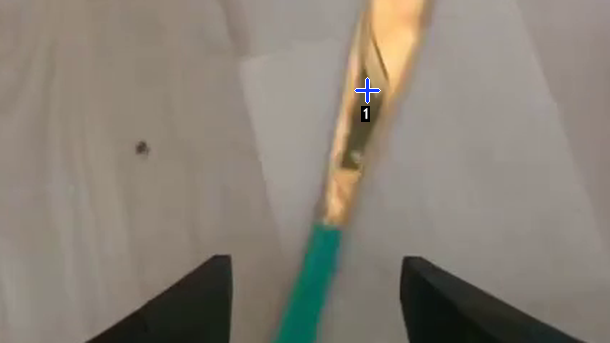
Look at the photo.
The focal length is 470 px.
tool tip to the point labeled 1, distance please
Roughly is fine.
approx. 3 inches
